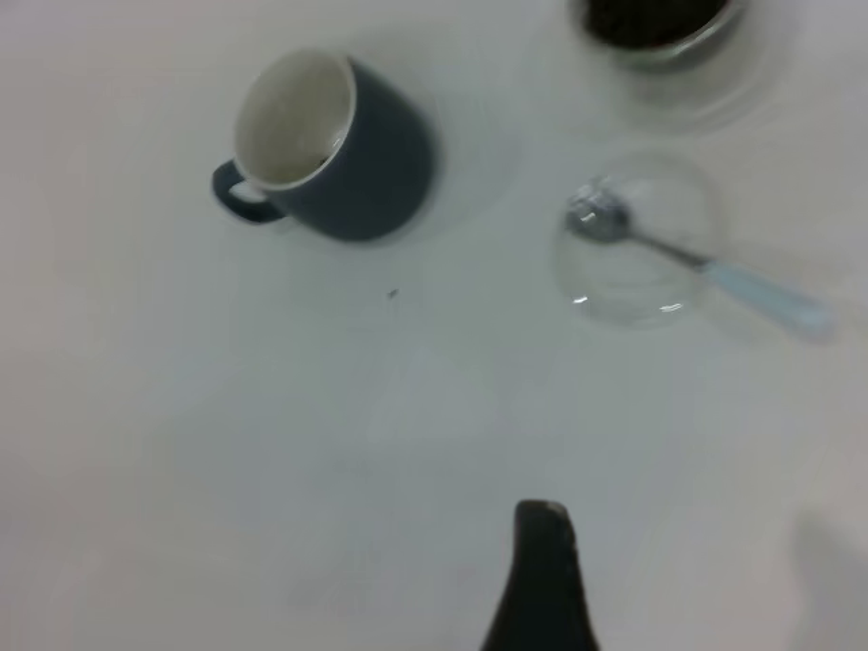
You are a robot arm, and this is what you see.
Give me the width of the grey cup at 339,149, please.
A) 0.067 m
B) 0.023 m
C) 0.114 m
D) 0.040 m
C) 0.114 m

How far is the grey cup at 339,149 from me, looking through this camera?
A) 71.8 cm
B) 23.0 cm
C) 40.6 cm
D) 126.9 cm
C) 40.6 cm

